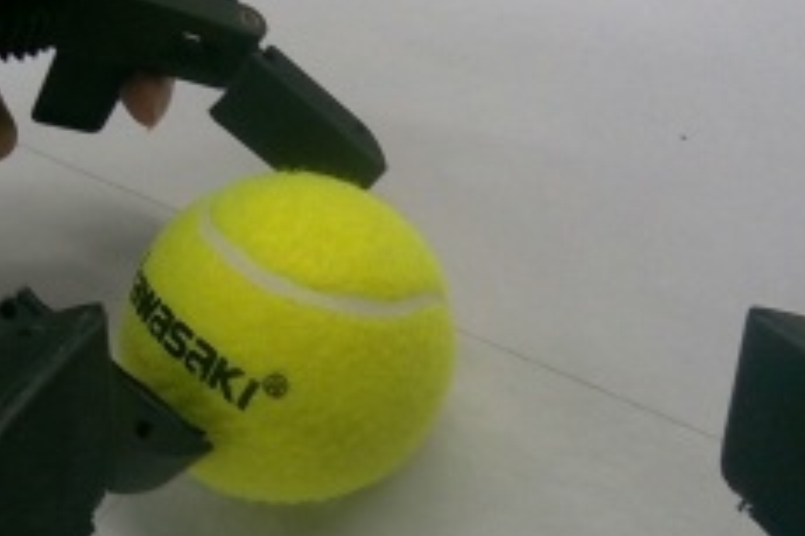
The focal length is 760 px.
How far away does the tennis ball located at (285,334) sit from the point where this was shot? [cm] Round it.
I'd estimate 13 cm.

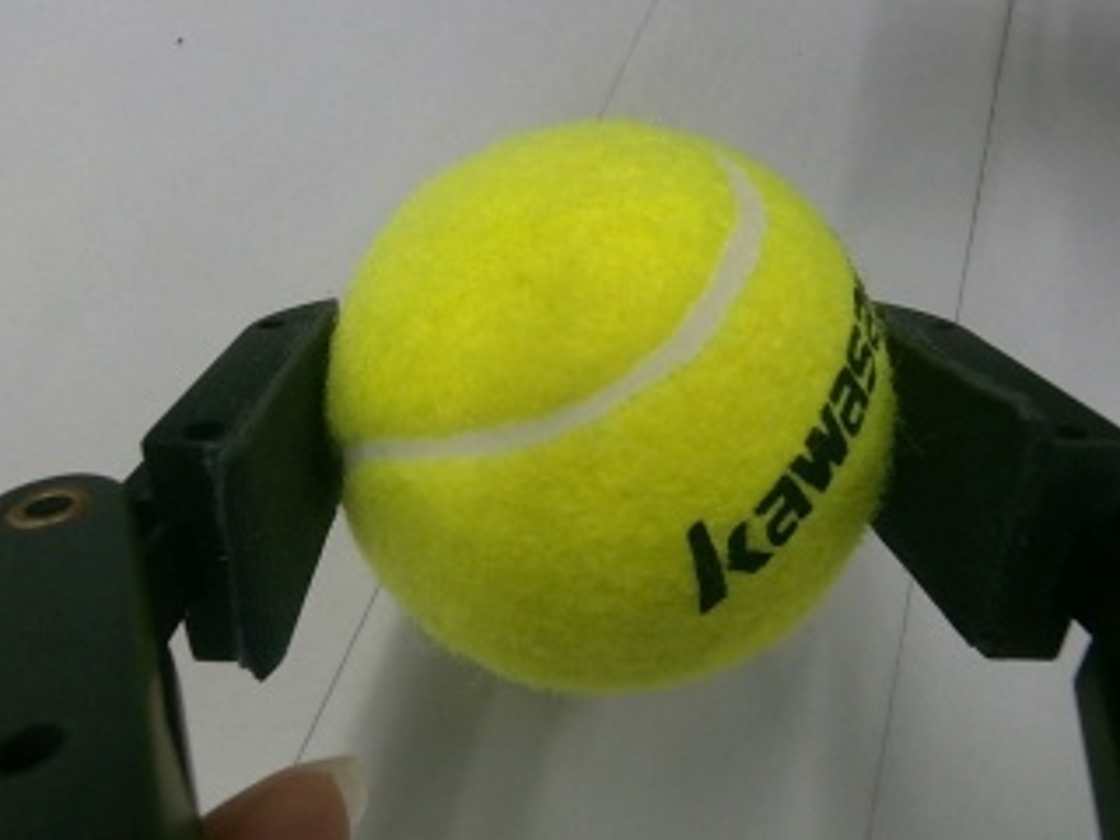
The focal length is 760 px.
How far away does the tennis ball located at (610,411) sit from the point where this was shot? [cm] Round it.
I'd estimate 6 cm.

